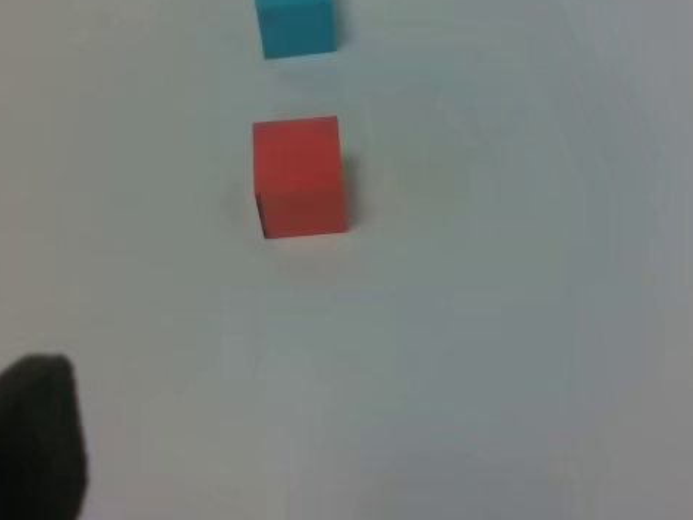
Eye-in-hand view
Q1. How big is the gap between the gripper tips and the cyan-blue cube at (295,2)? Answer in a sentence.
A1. The distance from the fingertips to the cyan-blue cube at (295,2) is 36.2 centimetres.

